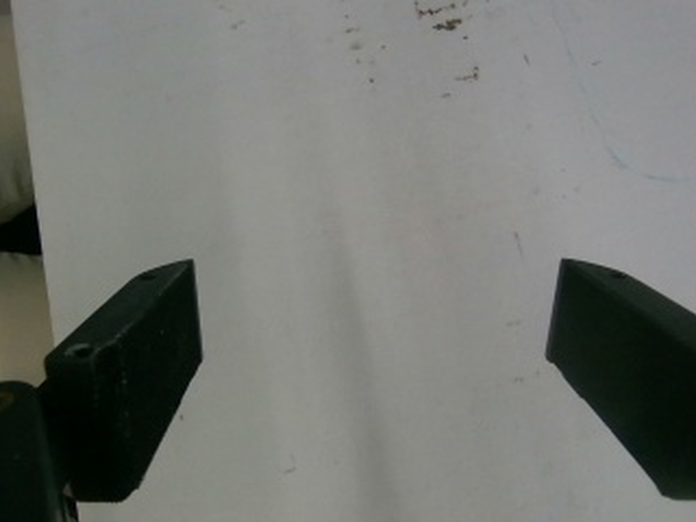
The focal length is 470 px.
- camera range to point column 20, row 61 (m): 0.248
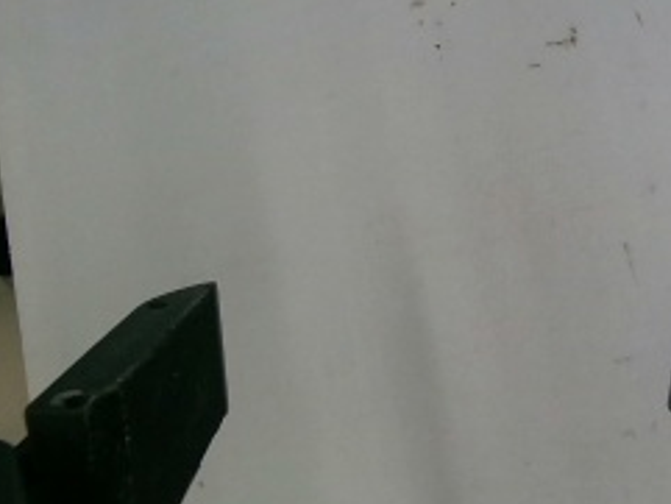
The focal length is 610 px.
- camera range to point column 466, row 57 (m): 0.251
